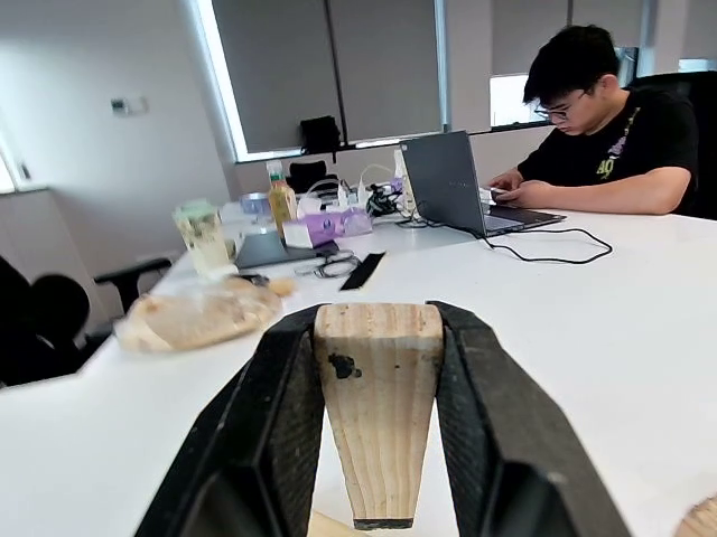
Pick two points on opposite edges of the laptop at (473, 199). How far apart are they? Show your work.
True size ≈ 37.8 cm
Edge pixels: (404, 141), (511, 232)
Size in pixels = √((511 - 404)² + (232 - 141)²) = 140 px
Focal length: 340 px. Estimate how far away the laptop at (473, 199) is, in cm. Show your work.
Distance from the camera = focal length · true size / size in pixels = 340 · 37.8 / 140 = 91.8 cm
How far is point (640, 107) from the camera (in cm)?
89.8
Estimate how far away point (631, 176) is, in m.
0.898
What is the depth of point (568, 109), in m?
0.940
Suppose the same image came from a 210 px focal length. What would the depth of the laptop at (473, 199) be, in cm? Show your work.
Distance from the camera = focal length · true size / size in pixels = 210 · 37.8 / 140 = 56.7 cm
